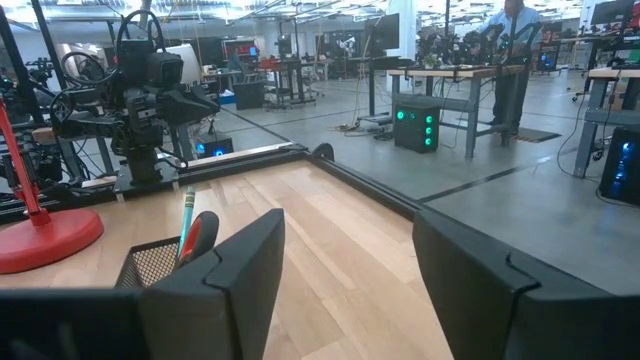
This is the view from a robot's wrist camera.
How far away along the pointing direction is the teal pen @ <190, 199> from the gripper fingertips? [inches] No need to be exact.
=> About 7 in along the axis.
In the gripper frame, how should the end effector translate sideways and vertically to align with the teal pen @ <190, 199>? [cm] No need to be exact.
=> You'd move 13 cm to the left and 7 cm down.
